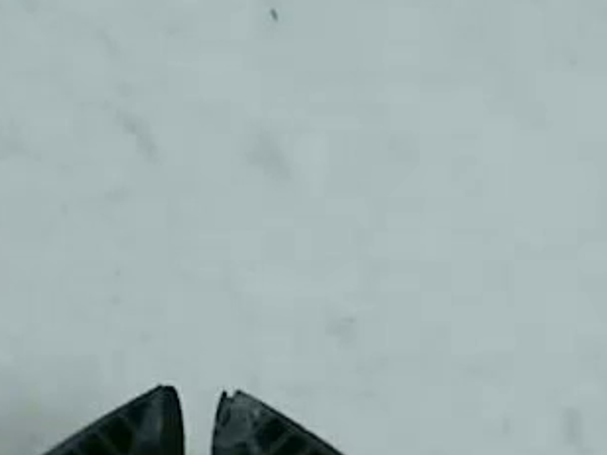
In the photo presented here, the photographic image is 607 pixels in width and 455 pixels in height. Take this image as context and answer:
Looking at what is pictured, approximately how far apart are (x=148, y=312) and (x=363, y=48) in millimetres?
64

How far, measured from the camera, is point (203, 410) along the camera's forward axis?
14.4 centimetres

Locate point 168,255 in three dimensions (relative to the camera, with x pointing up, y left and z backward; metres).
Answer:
(-0.005, 0.023, -0.149)

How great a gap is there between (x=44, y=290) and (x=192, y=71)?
47 millimetres

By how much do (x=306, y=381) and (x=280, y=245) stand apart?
24 mm

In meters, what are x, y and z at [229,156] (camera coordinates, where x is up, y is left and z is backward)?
(0.012, 0.013, -0.157)

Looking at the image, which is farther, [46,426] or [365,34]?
[365,34]

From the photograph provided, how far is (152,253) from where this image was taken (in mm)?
149

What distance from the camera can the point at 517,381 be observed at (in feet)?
0.529

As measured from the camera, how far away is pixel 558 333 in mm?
166

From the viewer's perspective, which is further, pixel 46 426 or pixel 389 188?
pixel 389 188

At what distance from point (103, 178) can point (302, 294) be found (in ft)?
0.129

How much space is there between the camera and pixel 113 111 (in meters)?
0.153

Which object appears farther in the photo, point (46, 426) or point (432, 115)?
point (432, 115)

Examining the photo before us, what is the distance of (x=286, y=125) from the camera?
0.161 m

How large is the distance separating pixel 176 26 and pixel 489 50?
0.059 meters

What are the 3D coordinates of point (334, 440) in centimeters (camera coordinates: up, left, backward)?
(-3.6, -0.5, -14.9)

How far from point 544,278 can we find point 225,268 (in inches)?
2.33

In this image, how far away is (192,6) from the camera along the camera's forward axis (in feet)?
0.532

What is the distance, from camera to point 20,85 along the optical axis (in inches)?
5.90

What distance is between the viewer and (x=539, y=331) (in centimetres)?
16.5
